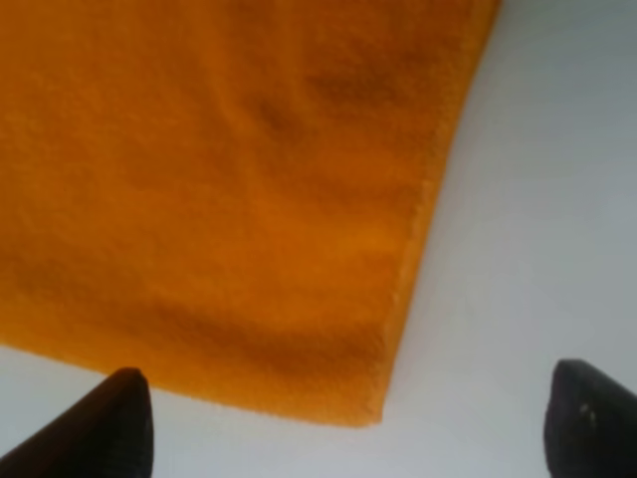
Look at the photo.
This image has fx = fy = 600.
Q1. For this image, determine the depth of the table at (538, 200).
(1) 208 millimeters
(2) 404 millimeters
(3) 108 millimeters
A1. (1)

Q2. what is distance between point (146, 162) and the table at (538, 200)
(1) 143 millimeters
(2) 217 millimeters
A2. (1)

Q3. What's the camera depth reading for point (547, 168)?
(1) 207 millimeters
(2) 375 millimeters
A3. (1)

Q4. Please determine how far apart point (207, 444) and point (547, 168) are.
(1) 248 millimeters
(2) 161 millimeters
A4. (2)

Q5. How far does point (371, 261) lie from the point of view of this shot?
(1) 110 millimeters
(2) 219 millimeters
(3) 55 millimeters
A5. (2)

Q6. Give me the depth of point (383, 440).
(1) 222 millimeters
(2) 356 millimeters
(3) 570 millimeters
A6. (1)

Q7. Give me the range from the camera to point (194, 335).
(1) 233 millimeters
(2) 122 millimeters
(3) 64 millimeters
A7. (1)

Q8. the depth at point (207, 444)?
(1) 159 millimeters
(2) 234 millimeters
A8. (2)

